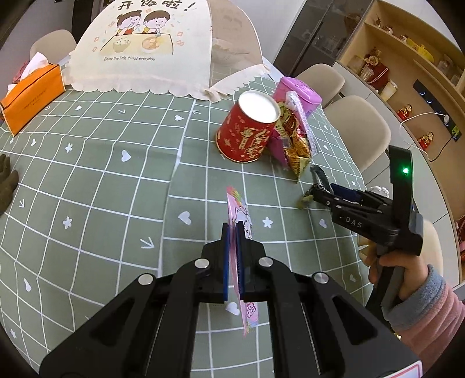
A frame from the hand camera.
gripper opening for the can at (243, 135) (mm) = 56
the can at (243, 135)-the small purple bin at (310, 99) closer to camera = can
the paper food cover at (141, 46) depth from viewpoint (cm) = 24
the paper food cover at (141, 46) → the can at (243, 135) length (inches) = 11
